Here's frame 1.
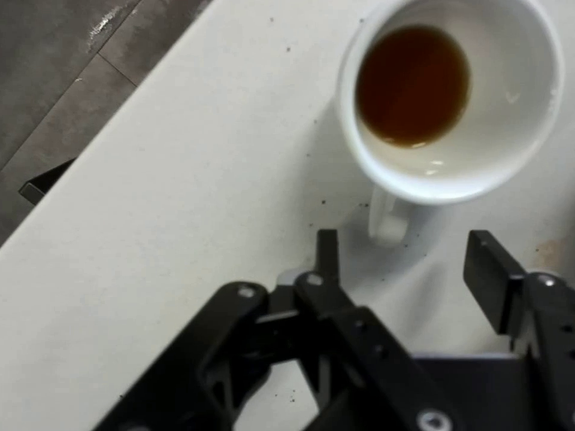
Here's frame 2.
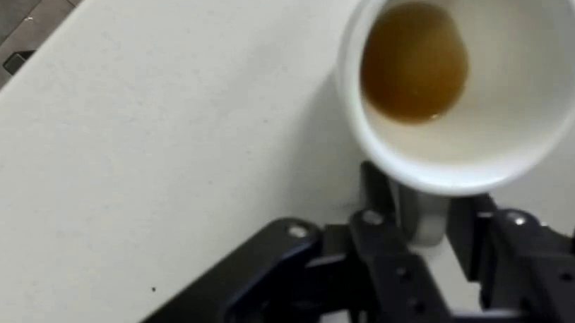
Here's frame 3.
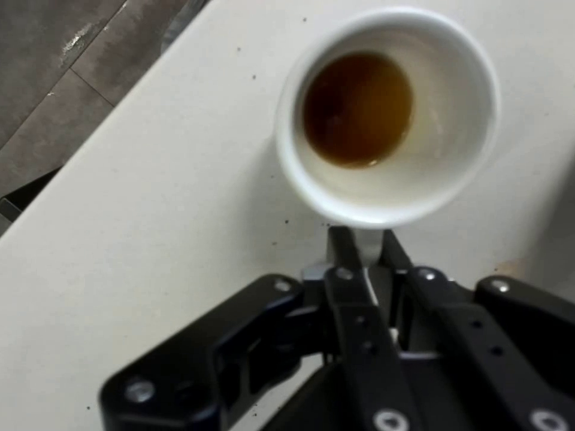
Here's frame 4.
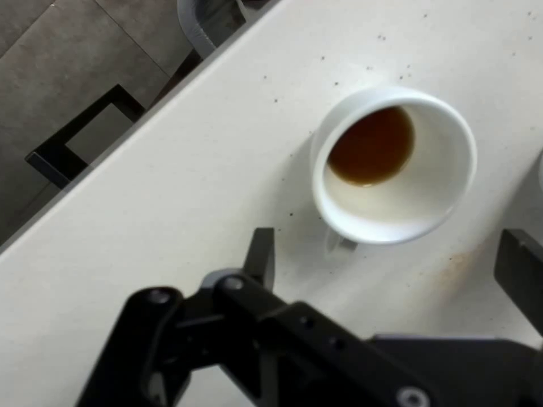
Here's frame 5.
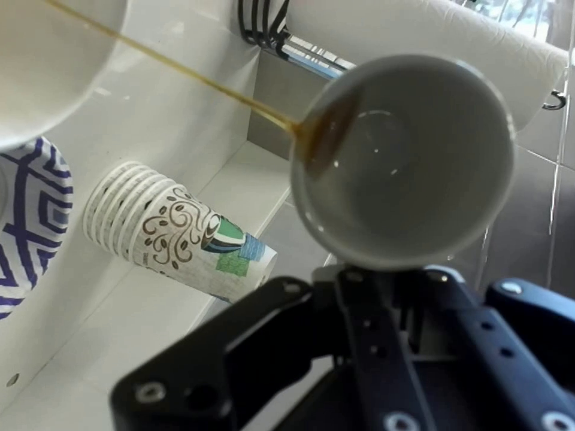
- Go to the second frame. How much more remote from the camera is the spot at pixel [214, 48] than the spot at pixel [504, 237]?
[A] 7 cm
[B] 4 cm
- B
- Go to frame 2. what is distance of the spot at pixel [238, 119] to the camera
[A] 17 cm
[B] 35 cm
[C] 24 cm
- A
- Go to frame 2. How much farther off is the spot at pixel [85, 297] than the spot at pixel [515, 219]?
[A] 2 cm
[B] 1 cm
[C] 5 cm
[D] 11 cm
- C
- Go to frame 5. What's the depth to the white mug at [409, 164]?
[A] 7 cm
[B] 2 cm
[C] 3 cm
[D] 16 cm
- D
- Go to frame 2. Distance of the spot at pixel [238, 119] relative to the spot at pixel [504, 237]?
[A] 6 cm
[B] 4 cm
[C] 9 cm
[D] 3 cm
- C
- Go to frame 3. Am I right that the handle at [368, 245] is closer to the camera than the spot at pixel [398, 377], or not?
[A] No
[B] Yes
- A
